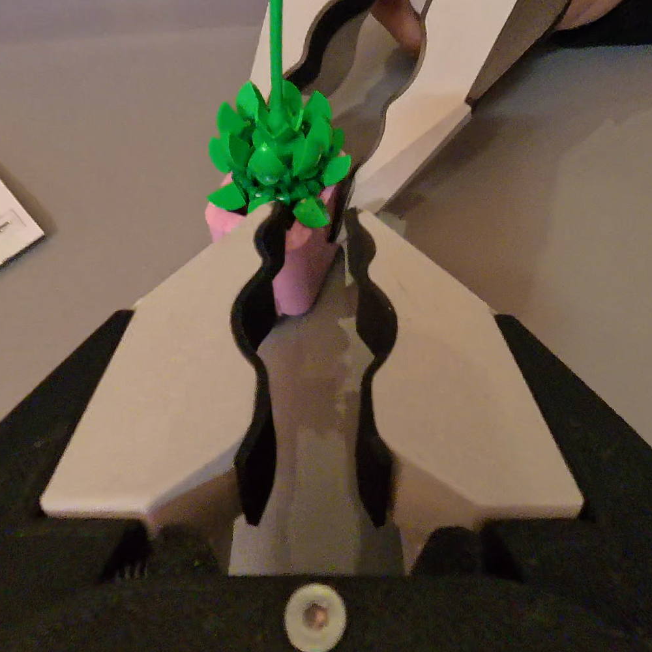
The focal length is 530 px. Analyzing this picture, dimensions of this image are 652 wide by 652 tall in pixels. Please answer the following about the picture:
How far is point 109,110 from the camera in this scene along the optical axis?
10.01 inches

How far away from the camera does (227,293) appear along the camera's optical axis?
0.099 meters

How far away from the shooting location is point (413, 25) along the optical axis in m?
0.213

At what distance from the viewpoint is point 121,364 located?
0.278 ft

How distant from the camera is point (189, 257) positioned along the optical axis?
21.8cm

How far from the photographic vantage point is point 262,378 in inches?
3.26

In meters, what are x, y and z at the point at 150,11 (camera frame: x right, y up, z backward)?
(-0.104, 0.186, -0.285)

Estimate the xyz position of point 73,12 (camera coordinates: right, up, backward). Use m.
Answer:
(-0.150, 0.186, -0.286)

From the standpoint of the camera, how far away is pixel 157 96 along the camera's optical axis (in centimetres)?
25.7

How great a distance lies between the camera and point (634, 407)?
188 mm

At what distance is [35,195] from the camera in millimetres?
234

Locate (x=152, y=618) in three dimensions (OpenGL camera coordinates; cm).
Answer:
(-1.7, -2.7, -5.4)
